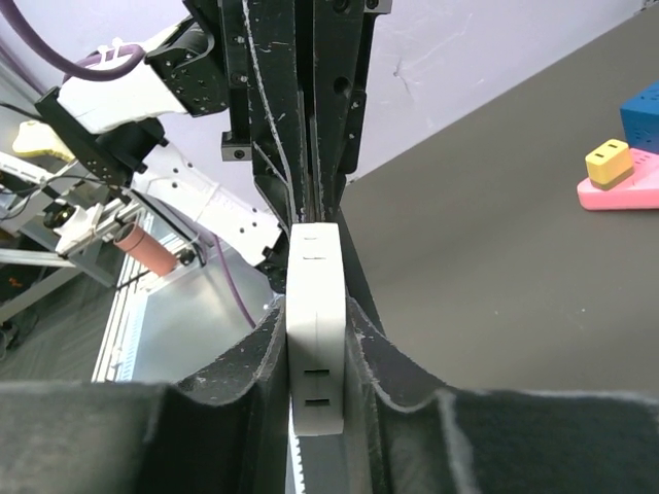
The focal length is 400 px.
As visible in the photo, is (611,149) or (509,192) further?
(509,192)

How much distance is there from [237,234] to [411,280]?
25.9 cm

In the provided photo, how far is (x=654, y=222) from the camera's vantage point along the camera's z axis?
1.536 ft

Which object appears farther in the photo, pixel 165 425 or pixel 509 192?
pixel 509 192

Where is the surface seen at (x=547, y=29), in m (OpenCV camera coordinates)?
(0.411, -0.417, 0.752)

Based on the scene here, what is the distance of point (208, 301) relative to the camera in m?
0.81

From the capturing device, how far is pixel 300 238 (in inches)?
5.65

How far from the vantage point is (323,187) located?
18.6cm

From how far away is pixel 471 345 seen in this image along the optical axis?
0.49 meters

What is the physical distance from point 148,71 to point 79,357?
239.6 centimetres

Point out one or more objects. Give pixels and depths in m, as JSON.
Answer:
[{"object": "white plastic block", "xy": [314, 360], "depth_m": 0.117}]

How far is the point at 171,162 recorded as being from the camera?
19.82 inches

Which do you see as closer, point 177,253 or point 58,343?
point 177,253

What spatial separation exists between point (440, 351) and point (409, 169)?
0.37 meters

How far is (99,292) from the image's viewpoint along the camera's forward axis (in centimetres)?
259.6

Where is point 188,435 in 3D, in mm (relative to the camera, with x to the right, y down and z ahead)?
(-14, 19, 41)

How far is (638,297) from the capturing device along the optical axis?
0.43 m

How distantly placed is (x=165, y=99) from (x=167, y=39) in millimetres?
47
